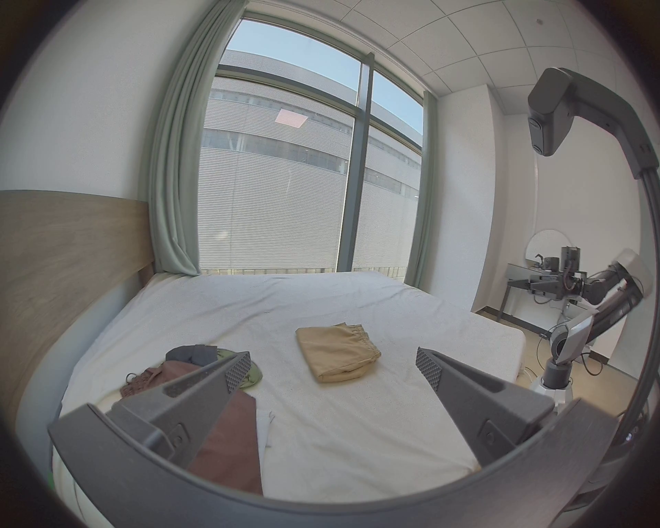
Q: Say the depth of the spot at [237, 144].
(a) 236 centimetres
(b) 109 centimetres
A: (b)
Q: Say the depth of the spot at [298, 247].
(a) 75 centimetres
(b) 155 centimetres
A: (b)
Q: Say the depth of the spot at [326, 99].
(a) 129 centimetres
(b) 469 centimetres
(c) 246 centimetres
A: (a)
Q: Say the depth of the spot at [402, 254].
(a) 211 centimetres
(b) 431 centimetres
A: (a)
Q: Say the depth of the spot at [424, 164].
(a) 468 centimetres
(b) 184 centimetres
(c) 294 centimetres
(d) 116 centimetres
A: (b)
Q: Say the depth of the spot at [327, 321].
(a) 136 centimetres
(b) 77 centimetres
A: (b)
